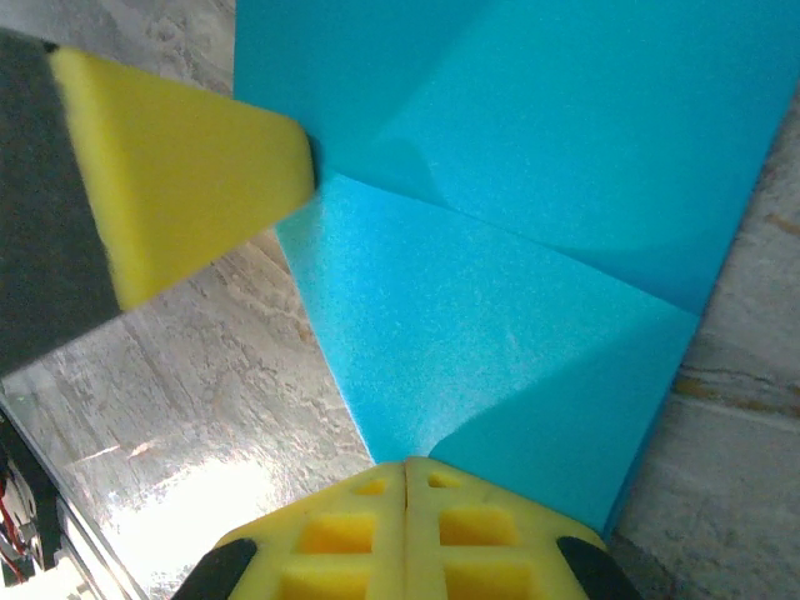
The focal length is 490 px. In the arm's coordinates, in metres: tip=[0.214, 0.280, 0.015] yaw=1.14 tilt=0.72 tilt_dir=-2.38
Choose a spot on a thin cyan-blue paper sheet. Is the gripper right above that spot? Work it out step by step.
Thin cyan-blue paper sheet: pixel (540, 168)
Where the gripper would land: (409, 484)
Error right in the image ≈ 0.026 m
Error up in the image ≈ 0.057 m
Image right, in the arm's axes = (cos(yaw), sin(yaw)) = (cos(1.14), sin(1.14)) = (0.418, 0.909)
Image up, in the arm's axes = (-sin(yaw), cos(yaw)) = (-0.909, 0.418)
Move = error right * image right + error up * image up = 0.026 * (0.418, 0.909) + 0.057 * (-0.909, 0.418) = (-0.041, 0.047) m
Target = tip + move = (0.214, 0.280) + (-0.041, 0.047) = (0.173, 0.327) m
Distance to move = sqrt((-0.041)^2 + 0.047^2) = 0.062 m
Lined up (within 0.02 m)? 0.062 >= 0.02, so no
